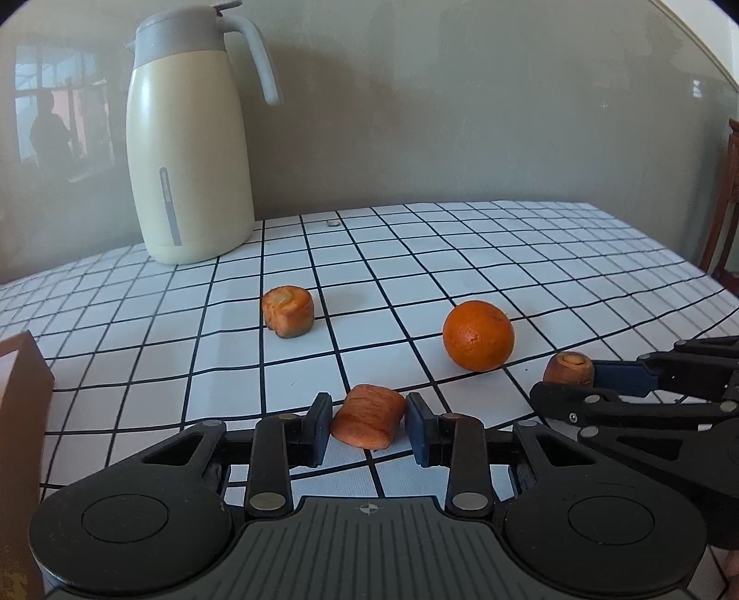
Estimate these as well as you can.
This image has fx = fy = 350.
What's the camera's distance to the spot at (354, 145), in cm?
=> Around 42.0 cm.
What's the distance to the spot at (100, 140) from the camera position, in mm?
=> Around 309 mm.
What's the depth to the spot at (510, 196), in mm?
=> Around 517 mm.
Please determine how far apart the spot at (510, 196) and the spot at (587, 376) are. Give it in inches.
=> Around 17.7 in.
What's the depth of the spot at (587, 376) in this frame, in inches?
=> Around 6.0 in.
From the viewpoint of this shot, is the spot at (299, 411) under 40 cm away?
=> Yes.
